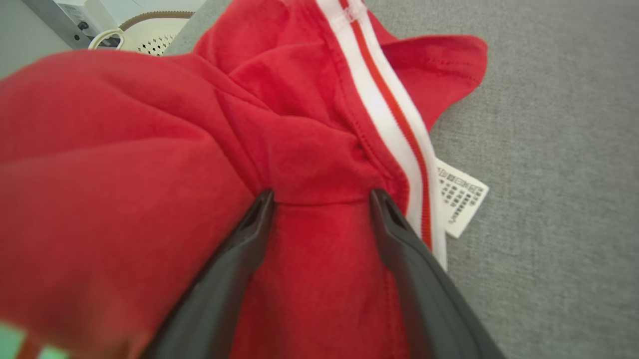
The white perforated basket at pixel (150, 35) appears at a camera distance of 48.0 cm.
Measured from the camera, point (146, 42) is 49.0 cm away.
From the lens, point (104, 19) is about 44.5 cm away.
